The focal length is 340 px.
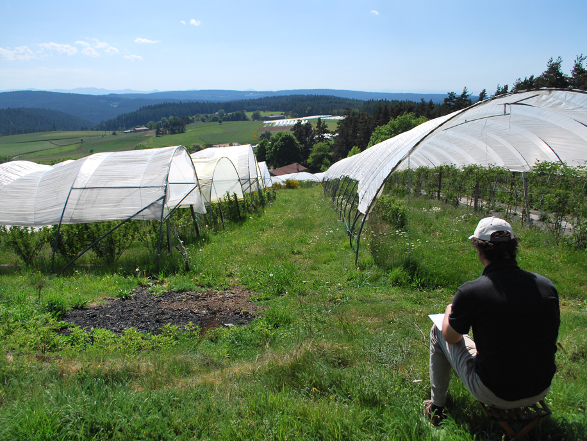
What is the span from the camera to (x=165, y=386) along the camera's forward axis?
10.4 ft

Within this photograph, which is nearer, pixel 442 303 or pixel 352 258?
pixel 442 303

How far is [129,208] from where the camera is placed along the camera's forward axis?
7.77m

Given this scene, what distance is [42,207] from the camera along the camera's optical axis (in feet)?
26.8

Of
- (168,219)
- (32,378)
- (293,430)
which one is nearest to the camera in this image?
(293,430)

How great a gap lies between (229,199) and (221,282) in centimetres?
652

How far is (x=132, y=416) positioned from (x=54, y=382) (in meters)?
1.05

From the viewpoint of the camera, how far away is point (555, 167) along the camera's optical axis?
9133mm

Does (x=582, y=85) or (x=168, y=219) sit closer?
(x=168, y=219)

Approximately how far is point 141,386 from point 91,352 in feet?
3.73

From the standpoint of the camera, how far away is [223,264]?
301 inches

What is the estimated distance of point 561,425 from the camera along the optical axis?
2331mm

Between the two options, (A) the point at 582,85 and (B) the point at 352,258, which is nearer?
(B) the point at 352,258

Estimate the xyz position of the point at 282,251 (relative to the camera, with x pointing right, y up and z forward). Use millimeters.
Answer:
(-261, -753, 8364)

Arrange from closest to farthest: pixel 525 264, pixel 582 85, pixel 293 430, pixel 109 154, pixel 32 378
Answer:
pixel 293 430, pixel 32 378, pixel 525 264, pixel 109 154, pixel 582 85

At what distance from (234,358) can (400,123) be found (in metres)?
58.2

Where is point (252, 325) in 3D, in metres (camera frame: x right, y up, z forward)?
(-0.57, -1.44, 4.70)

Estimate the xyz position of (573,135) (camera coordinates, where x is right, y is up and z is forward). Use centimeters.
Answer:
(868, 264, 1074)

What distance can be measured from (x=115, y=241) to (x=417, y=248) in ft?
22.9

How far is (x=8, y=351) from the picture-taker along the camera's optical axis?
3870 mm

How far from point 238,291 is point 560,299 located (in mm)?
5359

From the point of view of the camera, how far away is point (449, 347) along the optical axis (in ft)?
8.16

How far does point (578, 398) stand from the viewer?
106 inches
